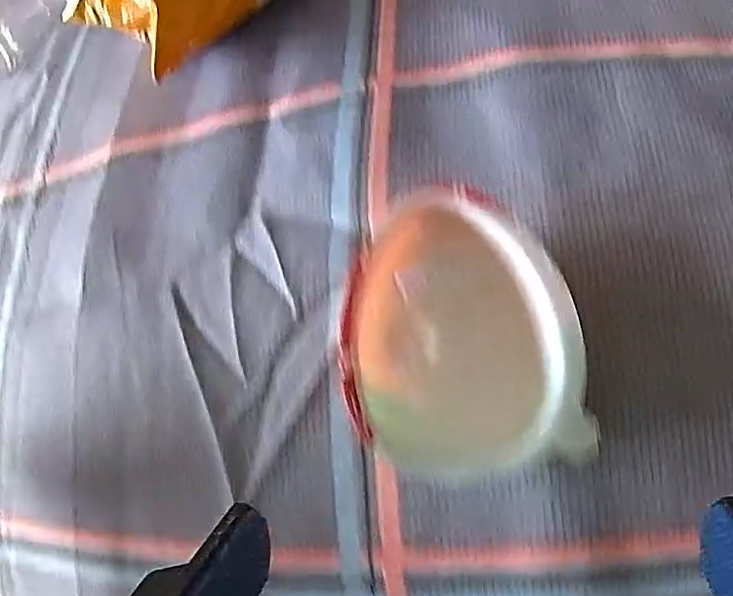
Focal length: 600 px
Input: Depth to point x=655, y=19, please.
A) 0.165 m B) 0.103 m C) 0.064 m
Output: A
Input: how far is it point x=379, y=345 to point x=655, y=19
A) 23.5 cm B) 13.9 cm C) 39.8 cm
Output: B
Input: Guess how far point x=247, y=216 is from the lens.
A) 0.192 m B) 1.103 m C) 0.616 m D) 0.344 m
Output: A
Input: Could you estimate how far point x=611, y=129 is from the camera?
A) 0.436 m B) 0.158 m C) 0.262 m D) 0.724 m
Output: B
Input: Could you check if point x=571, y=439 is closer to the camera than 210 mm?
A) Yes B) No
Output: A
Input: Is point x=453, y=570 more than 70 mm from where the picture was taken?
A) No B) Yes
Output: B
